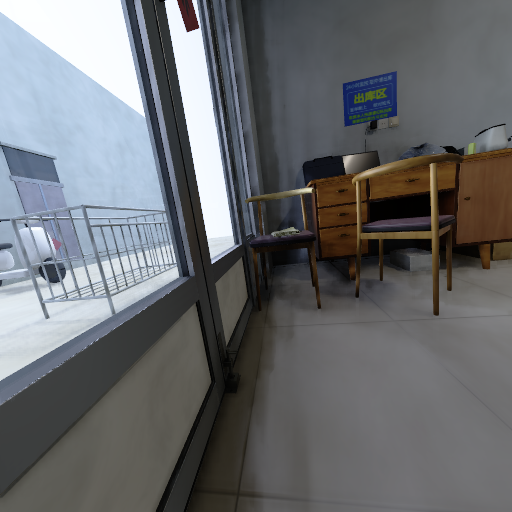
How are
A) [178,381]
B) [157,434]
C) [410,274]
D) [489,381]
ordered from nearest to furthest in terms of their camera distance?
[157,434], [178,381], [489,381], [410,274]

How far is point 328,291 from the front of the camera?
1301 millimetres

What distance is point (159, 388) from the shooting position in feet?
1.150

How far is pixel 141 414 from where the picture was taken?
306mm

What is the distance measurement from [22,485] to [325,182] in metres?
1.541

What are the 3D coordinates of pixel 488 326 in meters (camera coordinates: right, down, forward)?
(0.922, 0.279, 0.761)

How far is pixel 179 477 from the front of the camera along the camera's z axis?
36.2cm

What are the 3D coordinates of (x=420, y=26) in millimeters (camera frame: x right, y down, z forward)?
(1403, -1957, 1638)

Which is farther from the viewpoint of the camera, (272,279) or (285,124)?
(285,124)

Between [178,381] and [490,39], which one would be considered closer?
[178,381]

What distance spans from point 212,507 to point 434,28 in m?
3.158

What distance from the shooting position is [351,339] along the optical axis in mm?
794

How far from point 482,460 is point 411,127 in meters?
2.348

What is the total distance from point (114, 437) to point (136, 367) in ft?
0.268

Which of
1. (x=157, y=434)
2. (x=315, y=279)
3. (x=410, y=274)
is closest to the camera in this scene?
(x=157, y=434)

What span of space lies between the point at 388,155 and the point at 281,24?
5.119 ft

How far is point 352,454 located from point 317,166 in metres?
1.986

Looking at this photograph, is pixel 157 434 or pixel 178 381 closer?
pixel 157 434

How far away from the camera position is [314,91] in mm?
1831

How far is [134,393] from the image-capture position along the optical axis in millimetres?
297

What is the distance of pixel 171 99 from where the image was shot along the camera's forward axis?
49.0cm

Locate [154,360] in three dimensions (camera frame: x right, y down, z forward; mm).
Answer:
(-183, 188, 346)

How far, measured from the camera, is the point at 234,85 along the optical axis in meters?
1.431
